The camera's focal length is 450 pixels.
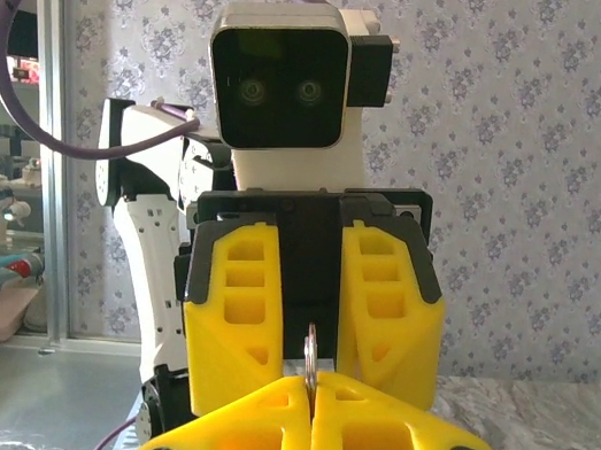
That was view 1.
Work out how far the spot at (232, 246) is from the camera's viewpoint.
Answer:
13.7 centimetres
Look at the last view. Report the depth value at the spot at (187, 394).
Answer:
42.6 centimetres
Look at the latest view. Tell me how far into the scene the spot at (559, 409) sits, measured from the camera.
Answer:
70.1 centimetres
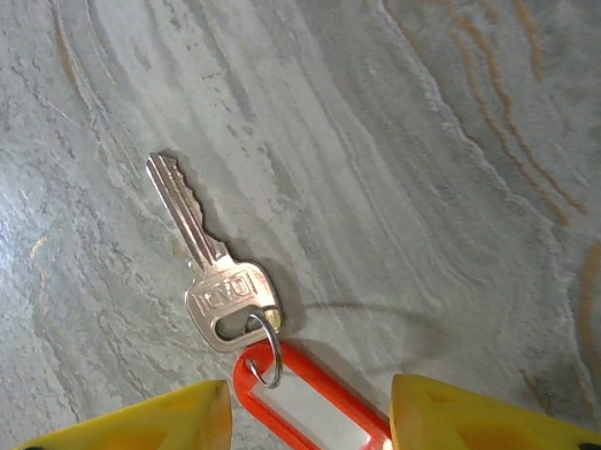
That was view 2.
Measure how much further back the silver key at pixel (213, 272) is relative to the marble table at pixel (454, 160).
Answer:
2.3 centimetres
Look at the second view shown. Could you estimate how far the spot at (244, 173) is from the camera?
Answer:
10.4 centimetres
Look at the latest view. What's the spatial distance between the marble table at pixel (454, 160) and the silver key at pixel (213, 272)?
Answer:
6.2 centimetres
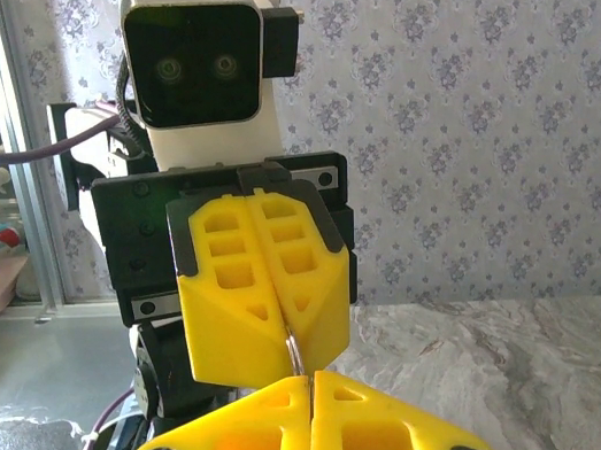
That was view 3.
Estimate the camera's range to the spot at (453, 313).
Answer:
69.0 centimetres
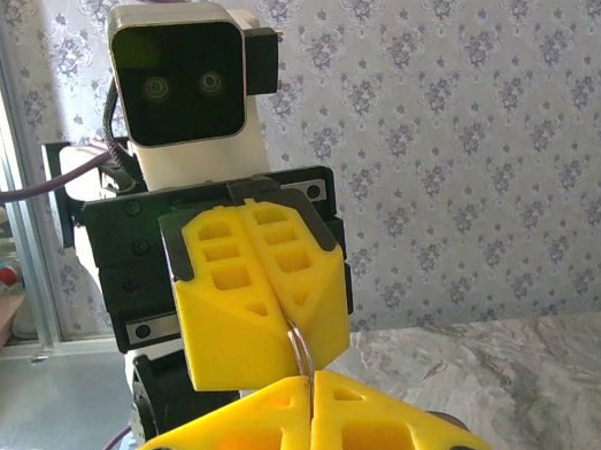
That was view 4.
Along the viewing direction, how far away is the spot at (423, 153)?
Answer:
68.9 centimetres
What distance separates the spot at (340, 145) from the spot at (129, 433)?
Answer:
47.0 centimetres
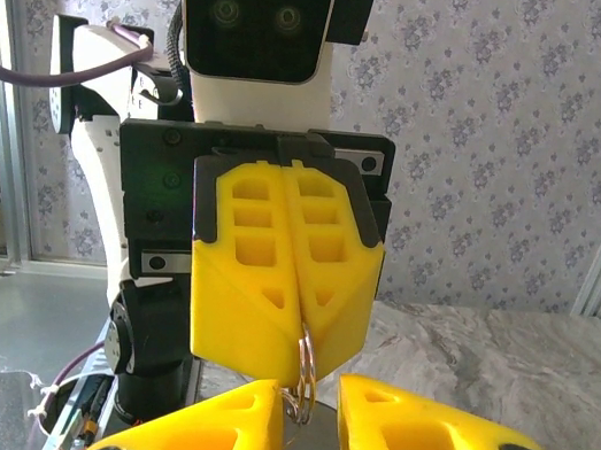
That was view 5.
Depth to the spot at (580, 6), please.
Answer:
66.5 centimetres
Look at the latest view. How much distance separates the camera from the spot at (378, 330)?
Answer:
66.9 centimetres
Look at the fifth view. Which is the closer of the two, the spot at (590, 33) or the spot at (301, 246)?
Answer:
The spot at (301, 246)
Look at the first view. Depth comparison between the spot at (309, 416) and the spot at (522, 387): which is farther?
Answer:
The spot at (522, 387)
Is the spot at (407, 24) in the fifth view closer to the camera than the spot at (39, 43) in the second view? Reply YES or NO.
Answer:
NO
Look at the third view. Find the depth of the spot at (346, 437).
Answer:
7.1 centimetres
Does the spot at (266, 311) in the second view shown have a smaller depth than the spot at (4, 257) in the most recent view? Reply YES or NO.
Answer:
YES
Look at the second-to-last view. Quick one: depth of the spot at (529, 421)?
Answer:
50.4 centimetres
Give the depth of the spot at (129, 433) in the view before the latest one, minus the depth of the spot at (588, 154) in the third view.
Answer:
-20.4 centimetres
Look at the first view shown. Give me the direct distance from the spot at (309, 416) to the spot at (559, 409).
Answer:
79.5 centimetres
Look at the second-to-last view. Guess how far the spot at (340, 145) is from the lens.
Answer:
67.3 centimetres
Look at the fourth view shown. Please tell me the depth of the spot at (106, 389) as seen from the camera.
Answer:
58.8 centimetres
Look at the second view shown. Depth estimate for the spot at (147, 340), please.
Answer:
12.5 centimetres
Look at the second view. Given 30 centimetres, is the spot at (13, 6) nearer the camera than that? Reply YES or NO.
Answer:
YES
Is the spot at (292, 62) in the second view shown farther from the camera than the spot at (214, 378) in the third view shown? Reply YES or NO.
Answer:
NO
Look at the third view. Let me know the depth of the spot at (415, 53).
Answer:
64.0 centimetres
